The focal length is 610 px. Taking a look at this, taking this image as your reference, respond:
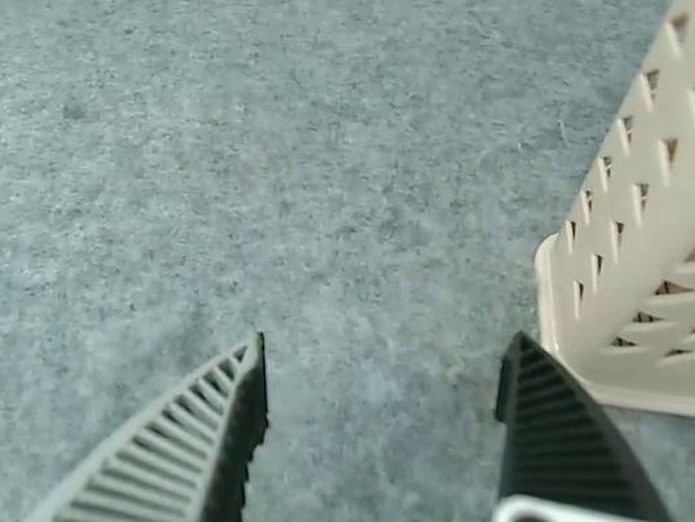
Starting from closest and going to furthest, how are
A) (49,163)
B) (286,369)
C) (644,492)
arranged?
(644,492) → (286,369) → (49,163)

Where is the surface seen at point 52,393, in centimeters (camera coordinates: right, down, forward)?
(-9.8, 4.4, 20.3)

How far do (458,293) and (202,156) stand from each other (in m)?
0.126

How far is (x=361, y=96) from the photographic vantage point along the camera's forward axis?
295mm

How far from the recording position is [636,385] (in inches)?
8.01

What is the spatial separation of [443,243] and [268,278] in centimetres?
7.1

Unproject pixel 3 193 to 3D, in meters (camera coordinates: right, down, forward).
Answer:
(-0.143, -0.028, 0.251)

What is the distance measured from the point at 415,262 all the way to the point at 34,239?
150mm

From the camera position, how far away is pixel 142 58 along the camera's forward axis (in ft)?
0.997

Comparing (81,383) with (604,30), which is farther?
(604,30)

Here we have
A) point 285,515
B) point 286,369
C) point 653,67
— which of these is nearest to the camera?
point 653,67

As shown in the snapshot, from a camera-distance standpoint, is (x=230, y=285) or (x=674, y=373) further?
(x=230, y=285)

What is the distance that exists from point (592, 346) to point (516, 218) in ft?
0.248

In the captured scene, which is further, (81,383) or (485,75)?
(485,75)

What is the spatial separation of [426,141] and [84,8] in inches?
7.99

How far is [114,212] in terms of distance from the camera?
0.247 metres

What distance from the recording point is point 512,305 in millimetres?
230

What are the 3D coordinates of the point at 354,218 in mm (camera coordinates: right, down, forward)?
(3, -17, 250)

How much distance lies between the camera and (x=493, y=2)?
0.348m

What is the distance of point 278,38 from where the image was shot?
0.319m

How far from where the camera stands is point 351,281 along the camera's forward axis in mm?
233

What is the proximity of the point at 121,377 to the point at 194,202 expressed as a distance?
0.079 m

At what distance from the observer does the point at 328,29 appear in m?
0.326
